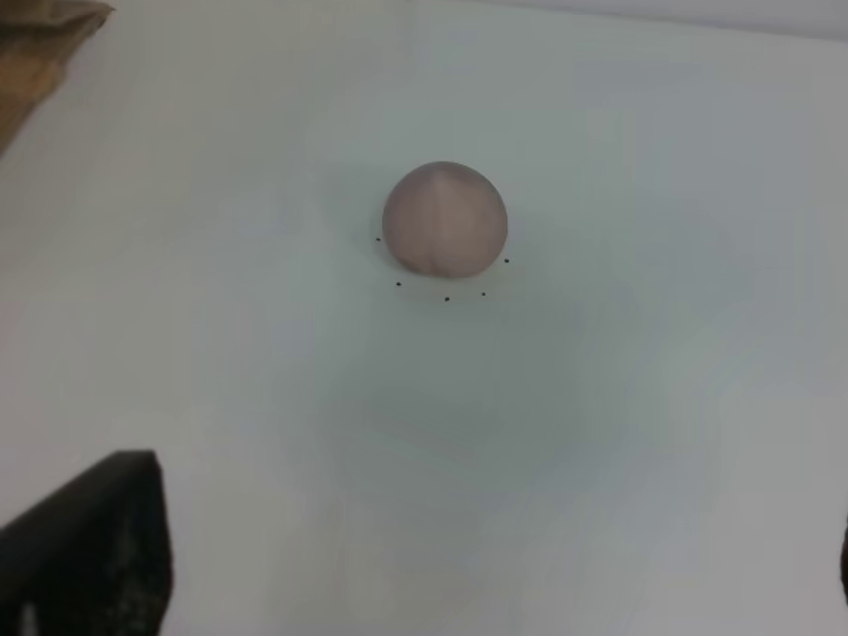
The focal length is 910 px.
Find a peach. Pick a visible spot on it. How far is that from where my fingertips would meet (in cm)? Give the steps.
Where the fingertips would meet: at (499, 505), depth ≈ 12.0 cm
Peach: at (444, 221), depth ≈ 46.2 cm
Forward = object depth - fingertip depth = 46.2 - 12.0 = 34.2 cm
Right of the fingertips ≈ -2.1 cm
Down from the fingertips ≈ -5.9 cm
Straight-line distance = √(forward² + right² + down²) = √(34.2² + (-2.1)² + (-5.9)²) = 34.8 cm
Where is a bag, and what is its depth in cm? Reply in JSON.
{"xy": [38, 18], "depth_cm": 58.9}
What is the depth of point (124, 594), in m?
0.105
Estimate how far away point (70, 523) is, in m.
0.095
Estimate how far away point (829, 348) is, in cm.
49.4
